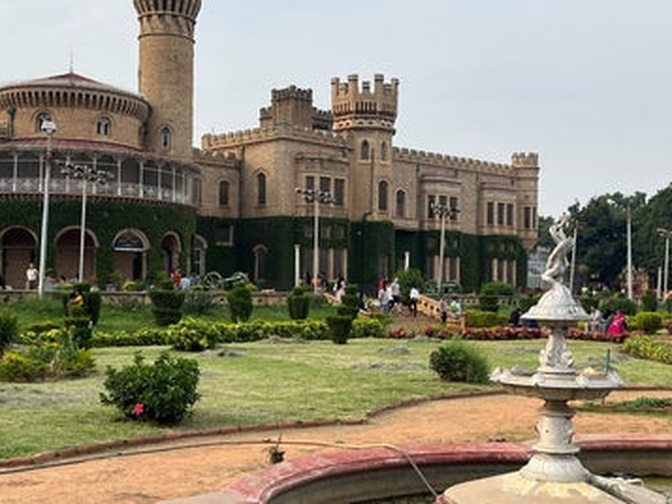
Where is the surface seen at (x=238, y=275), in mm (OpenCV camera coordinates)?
(-4657, 1121, 51208)

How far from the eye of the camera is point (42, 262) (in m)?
39.0

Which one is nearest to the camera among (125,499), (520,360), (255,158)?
(125,499)

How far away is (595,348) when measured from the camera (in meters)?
30.0

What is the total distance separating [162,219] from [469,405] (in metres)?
33.9

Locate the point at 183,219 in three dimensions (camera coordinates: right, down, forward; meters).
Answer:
(-7.20, -1.56, 50.86)

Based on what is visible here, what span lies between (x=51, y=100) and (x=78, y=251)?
7081 mm

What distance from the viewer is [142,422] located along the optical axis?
523 inches

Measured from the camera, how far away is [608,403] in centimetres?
1643

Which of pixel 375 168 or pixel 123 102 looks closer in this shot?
pixel 123 102

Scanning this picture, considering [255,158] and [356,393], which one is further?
[255,158]

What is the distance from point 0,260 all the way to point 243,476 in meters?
39.5

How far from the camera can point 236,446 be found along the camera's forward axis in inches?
482

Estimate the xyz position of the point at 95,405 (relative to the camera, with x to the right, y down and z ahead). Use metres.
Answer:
(-3.27, 2.08, 14.65)

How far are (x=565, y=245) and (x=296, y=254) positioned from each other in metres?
46.0

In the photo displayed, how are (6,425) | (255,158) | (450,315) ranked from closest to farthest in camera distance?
(6,425) < (450,315) < (255,158)

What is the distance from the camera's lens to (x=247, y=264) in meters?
59.2

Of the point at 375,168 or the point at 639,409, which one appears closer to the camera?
the point at 639,409

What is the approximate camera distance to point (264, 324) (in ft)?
102

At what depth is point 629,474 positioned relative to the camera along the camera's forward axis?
1173 cm

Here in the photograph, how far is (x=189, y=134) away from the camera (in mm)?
54374

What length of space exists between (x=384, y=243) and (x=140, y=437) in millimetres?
49946

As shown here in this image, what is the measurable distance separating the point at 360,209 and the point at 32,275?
25.9 meters
